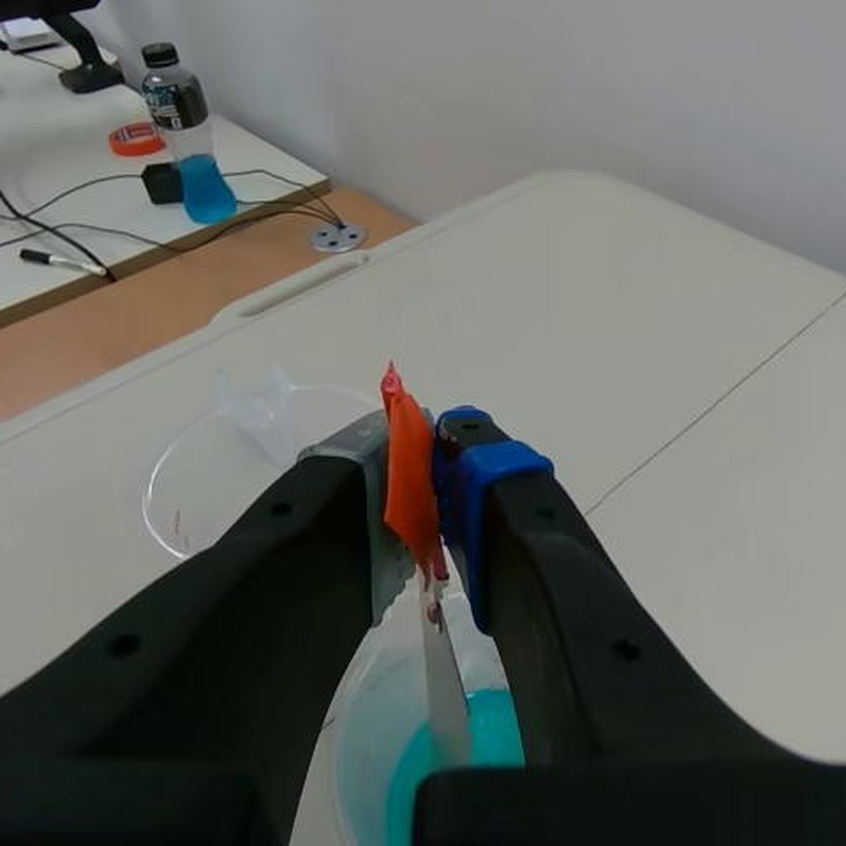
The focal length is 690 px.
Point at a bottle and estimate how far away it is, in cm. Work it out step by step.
Pixel: (175, 96)
Edges: (166, 140), (209, 124)
Span in pixels = sqrt((209 - 166)**2 + (140 - 124)**2) = 46 px
Physical span ~ 5.8 cm
Distance = focal length * physical span / span in pixels = 690 * 5.8 / 46 = 87.0 cm
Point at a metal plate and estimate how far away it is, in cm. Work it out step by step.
Pixel: (326, 238)
Edges: (309, 238), (365, 238)
Span in pixels = 365 - 309 = 56 px
Physical span ~ 7.7 cm
Distance = focal length * physical span / span in pixels = 690 * 7.7 / 56 = 94.9 cm
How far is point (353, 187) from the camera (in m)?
1.025
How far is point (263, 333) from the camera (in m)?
0.446
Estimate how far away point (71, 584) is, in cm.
31.9
